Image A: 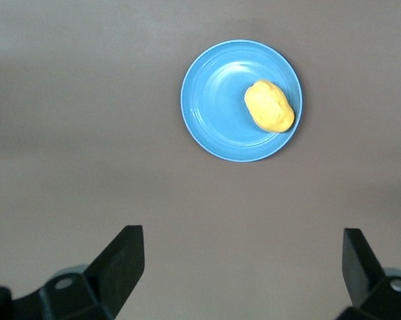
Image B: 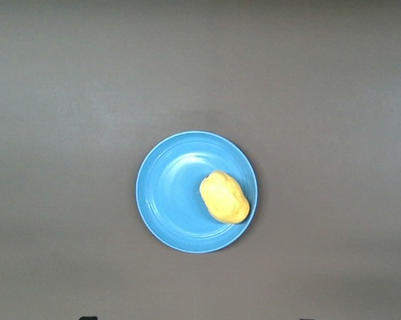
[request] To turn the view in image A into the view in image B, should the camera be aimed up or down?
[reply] Up
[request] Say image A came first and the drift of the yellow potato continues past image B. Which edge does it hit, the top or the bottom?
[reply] The bottom
